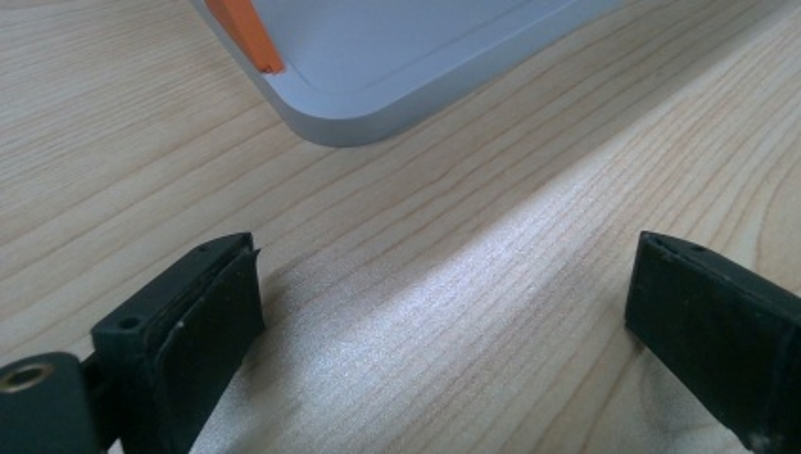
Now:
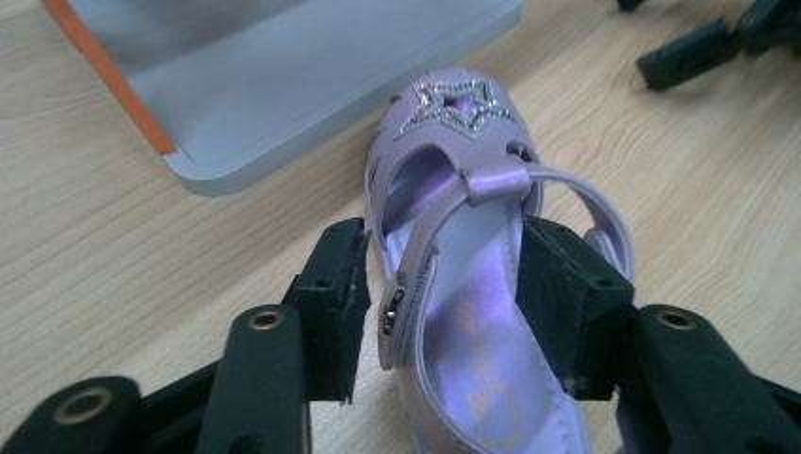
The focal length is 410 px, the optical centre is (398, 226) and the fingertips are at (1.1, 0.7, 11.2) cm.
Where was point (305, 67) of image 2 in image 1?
out of view
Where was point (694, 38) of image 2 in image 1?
out of view
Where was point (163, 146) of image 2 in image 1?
[266, 61]
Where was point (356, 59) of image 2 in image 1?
out of view
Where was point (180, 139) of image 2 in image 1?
[285, 49]
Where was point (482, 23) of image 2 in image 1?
out of view
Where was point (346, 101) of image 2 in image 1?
[541, 11]
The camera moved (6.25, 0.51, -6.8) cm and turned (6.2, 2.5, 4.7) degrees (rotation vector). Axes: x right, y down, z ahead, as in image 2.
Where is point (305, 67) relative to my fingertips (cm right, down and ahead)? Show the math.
In image 1: out of view, so can't triangulate
Depth by eye ≈ 23.0 cm
Right of the camera = (x - centre x) × depth / focal length = (305 - 398) × 23.0 / 410 = -5.2 cm
Down from the camera = (y - centre y) × depth / focal length = (67 - 226) × 23.0 / 410 = -8.9 cm
Offset = (right, down, depth) - fingertips = (-5.2, -8.9, 23.0) - (1.1, 0.7, 11.2) = (-6.3, -9.6, 11.8) cm
Between the fingers? no
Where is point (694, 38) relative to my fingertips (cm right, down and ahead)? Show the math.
In image 1: out of view, so can't triangulate
Depth by eye ≈ 20.4 cm
Right of the camera ≈ 14.9 cm
Down from the camera ≈ -9.4 cm
Offset = (right, down, depth) - fingertips = (14.9, -9.4, 20.4) - (1.1, 0.7, 11.2) = (13.8, -10.1, 9.2) cm
Between the fingers? no
